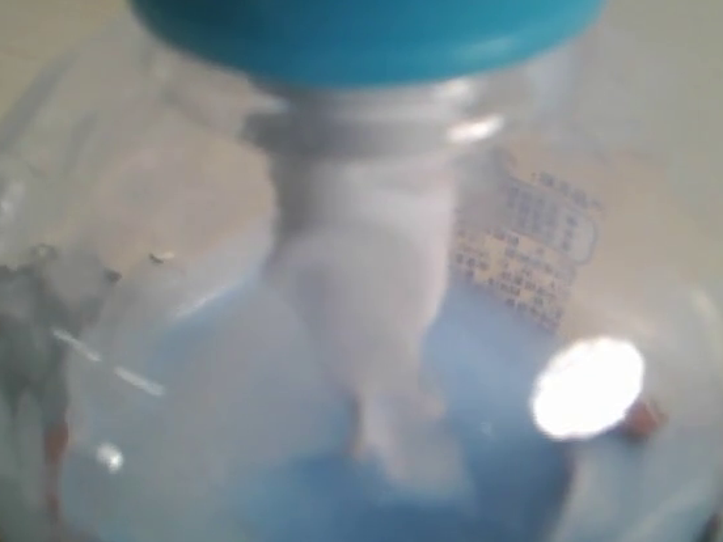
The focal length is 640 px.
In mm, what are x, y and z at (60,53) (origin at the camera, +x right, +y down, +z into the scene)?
(-204, -148, 438)

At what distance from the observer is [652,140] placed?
0.37 m

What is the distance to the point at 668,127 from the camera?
1.192ft

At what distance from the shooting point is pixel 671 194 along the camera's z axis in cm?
30.5

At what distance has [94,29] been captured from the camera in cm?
46.1

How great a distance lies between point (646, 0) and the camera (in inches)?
12.82

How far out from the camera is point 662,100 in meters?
0.35

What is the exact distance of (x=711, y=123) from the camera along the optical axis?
352 mm

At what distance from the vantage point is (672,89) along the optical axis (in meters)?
0.35

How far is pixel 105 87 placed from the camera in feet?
1.33
